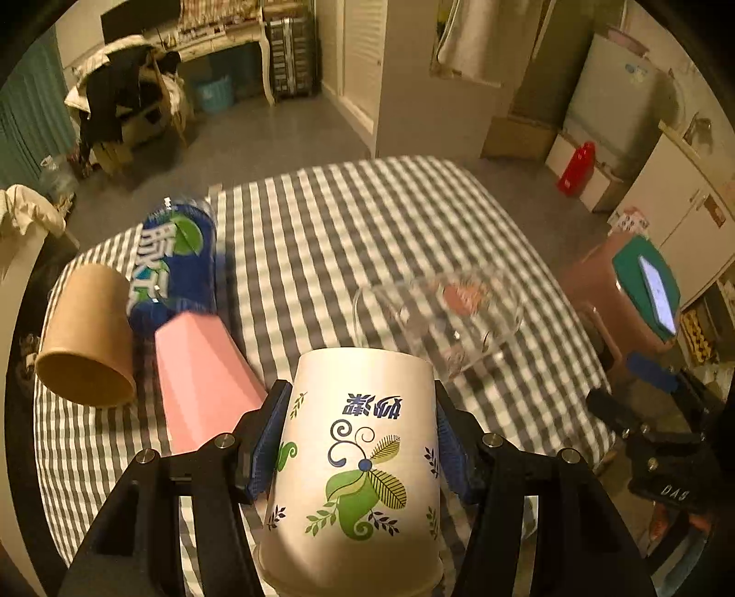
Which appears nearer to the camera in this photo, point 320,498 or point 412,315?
point 320,498

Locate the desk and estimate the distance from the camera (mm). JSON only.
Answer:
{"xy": [368, 239], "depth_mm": 245}

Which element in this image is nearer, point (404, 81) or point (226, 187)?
point (404, 81)

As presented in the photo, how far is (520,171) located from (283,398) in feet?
5.605

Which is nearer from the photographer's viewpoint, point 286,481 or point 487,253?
point 286,481

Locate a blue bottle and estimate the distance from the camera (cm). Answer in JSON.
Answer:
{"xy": [175, 262], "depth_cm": 15.0}

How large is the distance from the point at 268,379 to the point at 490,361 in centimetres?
16.0

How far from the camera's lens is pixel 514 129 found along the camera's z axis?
112.6cm

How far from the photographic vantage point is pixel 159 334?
14.1cm

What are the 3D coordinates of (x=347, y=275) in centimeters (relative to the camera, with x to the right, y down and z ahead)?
(-0.8, -3.1, 22.5)

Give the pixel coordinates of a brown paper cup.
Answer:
(87,349)

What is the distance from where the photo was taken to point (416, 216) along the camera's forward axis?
263 millimetres

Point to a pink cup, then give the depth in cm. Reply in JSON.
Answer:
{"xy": [202, 372], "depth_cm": 12.5}

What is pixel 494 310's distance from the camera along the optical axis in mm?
214

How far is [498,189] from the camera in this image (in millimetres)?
1136

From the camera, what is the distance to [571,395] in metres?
0.178

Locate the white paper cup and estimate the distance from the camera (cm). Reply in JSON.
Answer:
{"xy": [363, 459], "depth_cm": 6.7}

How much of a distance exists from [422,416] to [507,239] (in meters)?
0.248

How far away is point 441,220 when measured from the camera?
0.261 meters

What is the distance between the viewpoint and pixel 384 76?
31.10 inches

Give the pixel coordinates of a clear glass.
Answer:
(441,317)

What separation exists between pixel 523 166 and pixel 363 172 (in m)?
1.562

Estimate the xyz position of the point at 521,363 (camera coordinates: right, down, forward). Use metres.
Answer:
(0.127, 0.038, 0.192)
